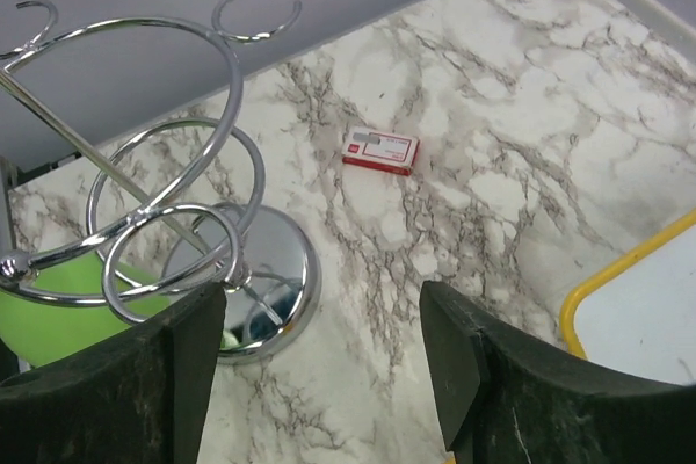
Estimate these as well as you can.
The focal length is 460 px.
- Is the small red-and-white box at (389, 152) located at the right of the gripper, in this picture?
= yep
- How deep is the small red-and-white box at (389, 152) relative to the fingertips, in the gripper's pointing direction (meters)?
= 0.258
